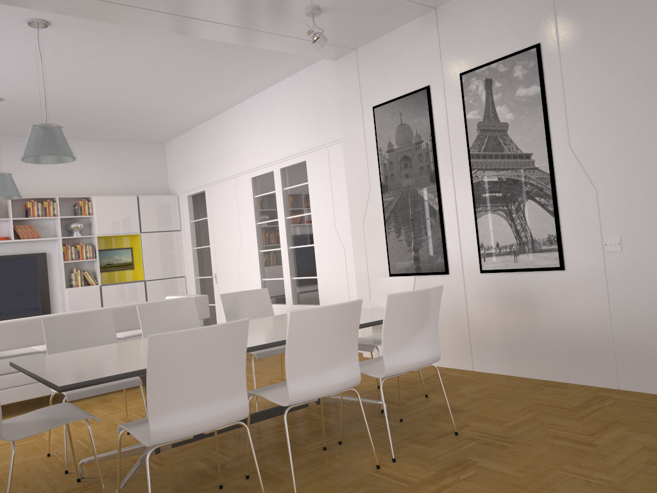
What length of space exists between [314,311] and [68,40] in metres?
4.35

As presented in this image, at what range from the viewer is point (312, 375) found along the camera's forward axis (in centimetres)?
288

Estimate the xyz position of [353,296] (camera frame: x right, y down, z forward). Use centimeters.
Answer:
(30, 73, 662)

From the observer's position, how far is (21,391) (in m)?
5.13

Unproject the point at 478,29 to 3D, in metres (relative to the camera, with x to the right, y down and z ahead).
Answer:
(1.29, -1.76, 4.88)

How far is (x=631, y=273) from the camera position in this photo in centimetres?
400

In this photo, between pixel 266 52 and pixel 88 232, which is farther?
pixel 88 232

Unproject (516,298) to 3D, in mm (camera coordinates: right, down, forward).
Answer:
(1569, 530, 4739)

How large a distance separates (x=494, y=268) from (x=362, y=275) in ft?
5.68

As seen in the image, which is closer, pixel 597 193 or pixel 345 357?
pixel 345 357

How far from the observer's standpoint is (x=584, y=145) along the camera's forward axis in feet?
13.8

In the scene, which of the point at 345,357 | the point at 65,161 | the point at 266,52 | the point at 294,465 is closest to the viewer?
the point at 345,357

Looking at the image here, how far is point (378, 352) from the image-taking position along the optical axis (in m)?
4.15

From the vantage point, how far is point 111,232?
9474mm

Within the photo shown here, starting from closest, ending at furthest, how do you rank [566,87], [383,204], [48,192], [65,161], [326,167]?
[566,87], [65,161], [383,204], [326,167], [48,192]

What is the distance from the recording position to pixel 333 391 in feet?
9.66

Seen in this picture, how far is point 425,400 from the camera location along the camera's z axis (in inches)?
171

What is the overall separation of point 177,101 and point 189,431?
634 centimetres

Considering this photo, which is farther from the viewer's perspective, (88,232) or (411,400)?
(88,232)

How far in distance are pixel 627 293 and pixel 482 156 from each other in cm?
160

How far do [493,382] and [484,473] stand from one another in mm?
1865

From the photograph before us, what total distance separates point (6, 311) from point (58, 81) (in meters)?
3.93

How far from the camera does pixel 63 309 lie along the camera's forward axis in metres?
9.05
